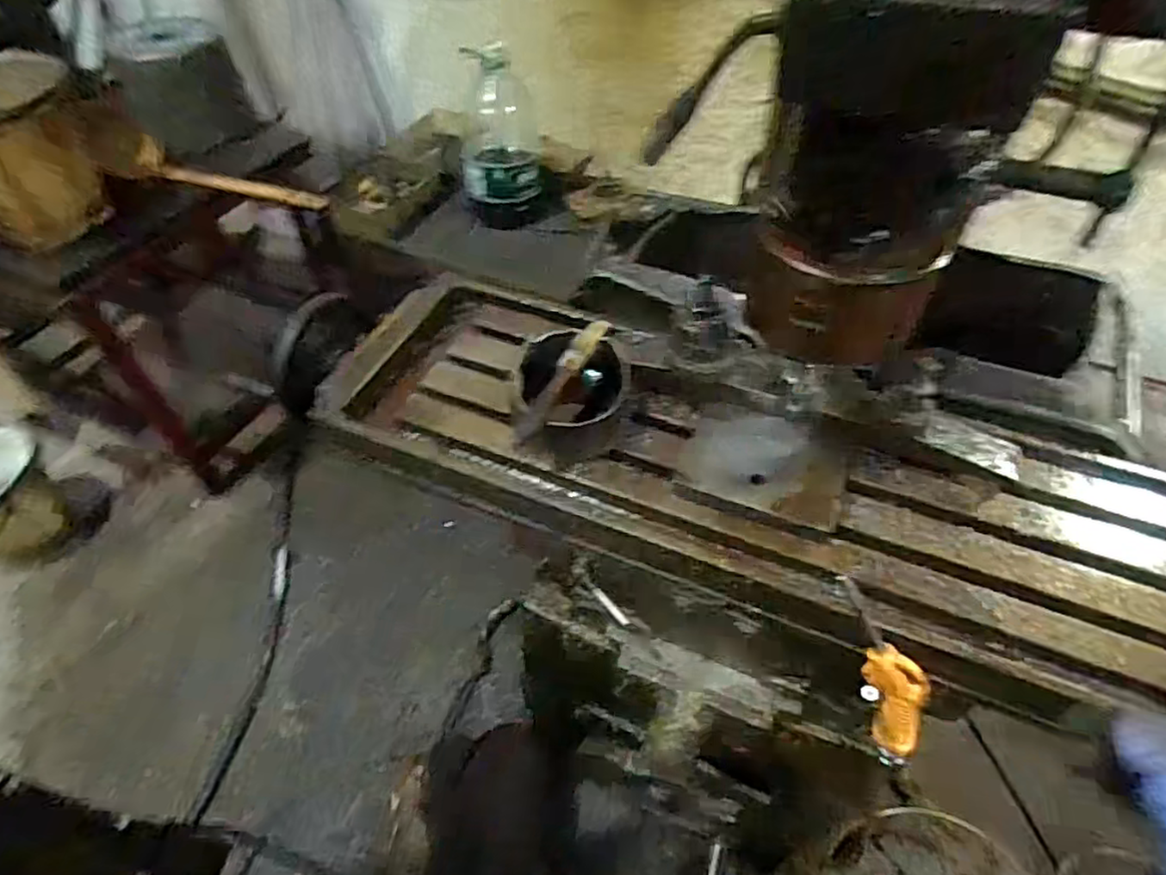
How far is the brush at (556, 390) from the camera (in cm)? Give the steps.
Edge pixels: (602, 320), (515, 444)
Actual size parallel to the image plane ~ 13.0 cm
Apparent size = sqrt((602 - 515)**2 + (444 - 320)**2) = 151 px
Focal length ~ 660 px
Distance from the camera = focal length * actual size / apparent size = 660 * 13.0 / 151 = 56.8 cm
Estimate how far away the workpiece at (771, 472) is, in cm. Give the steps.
Edge pixels: (684, 443), (843, 495)
Actual size parallel to the image plane ~ 14.1 cm
Apparent size = sqrt((843 - 684)**2 + (495 - 443)**2) = 167 px
Distance from the camera = focal length * actual size / apparent size = 660 * 14.1 / 167 = 55.7 cm
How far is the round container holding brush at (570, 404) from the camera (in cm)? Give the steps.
Edge pixels: (566, 328), (566, 469)
Actual size parallel to the image plane ~ 12.5 cm
Apparent size = 469 - 328 = 141 px
Distance from the camera = focal length * actual size / apparent size = 660 * 12.5 / 141 = 58.5 cm
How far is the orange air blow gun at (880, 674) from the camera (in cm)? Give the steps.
Edge pixels: (853, 580), (892, 763)
Actual size parallel to the image plane ~ 14.2 cm
Apparent size = sqrt((892 - 853)**2 + (763 - 580)**2) = 187 px
Distance from the camera = focal length * actual size / apparent size = 660 * 14.2 / 187 = 50.1 cm
